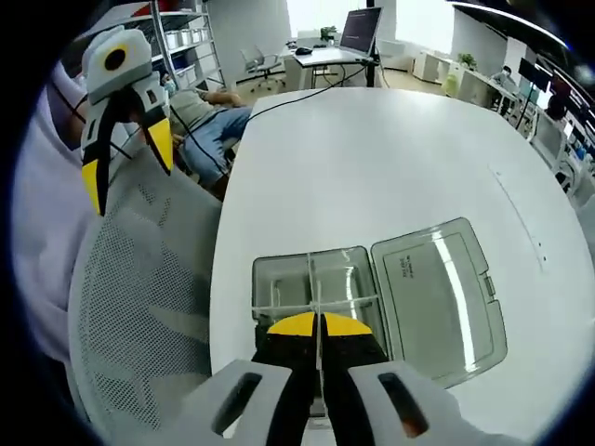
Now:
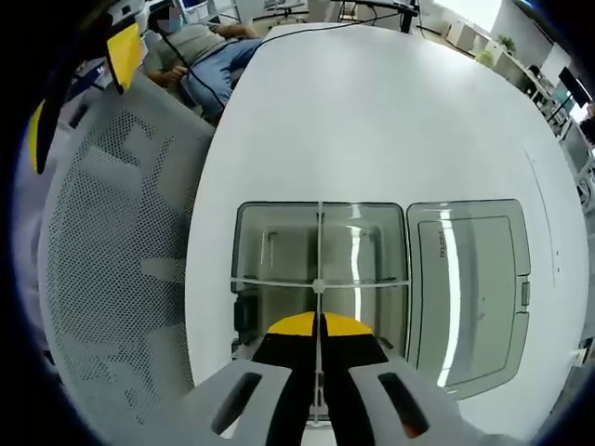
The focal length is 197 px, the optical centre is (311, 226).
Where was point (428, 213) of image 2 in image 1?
[389, 247]
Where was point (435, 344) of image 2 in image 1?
[415, 343]
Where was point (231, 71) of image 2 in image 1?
[223, 141]
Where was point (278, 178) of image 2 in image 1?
[277, 240]
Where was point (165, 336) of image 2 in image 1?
[189, 371]
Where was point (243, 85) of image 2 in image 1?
[240, 161]
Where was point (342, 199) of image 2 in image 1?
[324, 247]
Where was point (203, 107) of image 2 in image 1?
[199, 174]
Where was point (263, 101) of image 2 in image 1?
[258, 177]
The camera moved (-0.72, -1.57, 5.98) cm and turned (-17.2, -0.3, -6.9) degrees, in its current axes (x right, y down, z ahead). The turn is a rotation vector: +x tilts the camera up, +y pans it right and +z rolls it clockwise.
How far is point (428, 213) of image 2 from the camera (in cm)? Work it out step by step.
Same point in image 1: (389, 247)
Lens distortion: too large to triangulate
Depth ≈ 13.0 cm
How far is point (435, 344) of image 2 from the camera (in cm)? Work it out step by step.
Same point in image 1: (415, 343)
Lens distortion: too large to triangulate
Depth ≈ 10.6 cm
